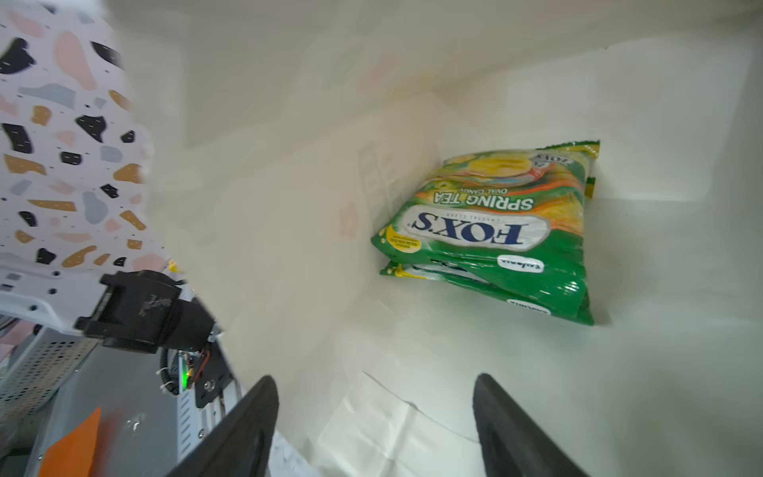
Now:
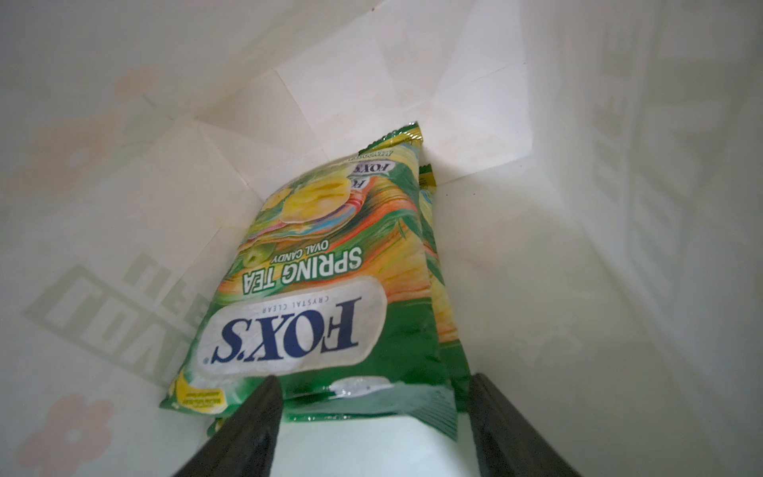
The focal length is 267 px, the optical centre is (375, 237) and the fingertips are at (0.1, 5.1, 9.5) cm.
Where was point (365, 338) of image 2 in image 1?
[528, 242]
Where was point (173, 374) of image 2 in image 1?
[380, 227]
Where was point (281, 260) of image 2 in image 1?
[466, 191]
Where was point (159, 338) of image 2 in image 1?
[382, 203]
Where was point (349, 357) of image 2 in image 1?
[514, 247]
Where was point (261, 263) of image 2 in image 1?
[450, 189]
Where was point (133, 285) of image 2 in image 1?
[383, 169]
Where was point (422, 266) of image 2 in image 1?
[581, 221]
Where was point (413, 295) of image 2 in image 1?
[572, 231]
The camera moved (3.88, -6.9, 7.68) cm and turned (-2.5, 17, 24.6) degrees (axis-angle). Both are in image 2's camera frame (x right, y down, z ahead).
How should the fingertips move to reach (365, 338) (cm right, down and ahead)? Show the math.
Same point in image 1: (528, 242)
Lens distortion: small
Without the rotation = (528, 242) rotated by (2.5, -17, -24.6) degrees = (426, 189)
Shift in y = 189 − 338 = -149 px
Pixels from centre = 189 − 237 = -48 px
Depth = (focal length × move down − pixels from centre × move ahead) / shift = (267 × (-6.9) − (-48) × 7.68) / (-149) = (-1842.3 − (-368.64)) / (-149) = -1473.66 / (-149) = 9.9 cm
Right of the camera ≈ -0.4 cm
Down from the camera ≈ 3.5 cm
From the fingertips = (right, down, depth) − fingertips = (-0.4, 3.5, 9.9) − (0.1, 5.1, 9.5) = (-0.5, -1.6, 0.4) cm
Would the fingertips close on that exact spot? maybe
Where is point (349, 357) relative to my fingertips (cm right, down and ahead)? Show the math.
Same point in image 1: (514, 247)
Lens distortion: small
Without the rotation = (514, 247) rotated by (2.5, -17, -24.6) degrees = (417, 198)
Shift in y = 198 − 357 = -159 px
Pixels from centre = 198 − 237 = -39 px
Depth = (focal length × move down − pixels from centre × move ahead) / shift = (267 × (-6.9) − (-39) × 7.68) / (-159) = (-1842.3 − (-299.52)) / (-159) = -1542.78 / (-159) = 9.7 cm
Right of the camera ≈ -1.0 cm
Down from the camera ≈ 4.1 cm
From the fingertips = (right, down, depth) − fingertips = (-1.0, 4.1, 9.7) − (0.1, 5.1, 9.5) = (-1.1, -1.0, 0.2) cm
Would the fingertips close on that exact spot? maybe
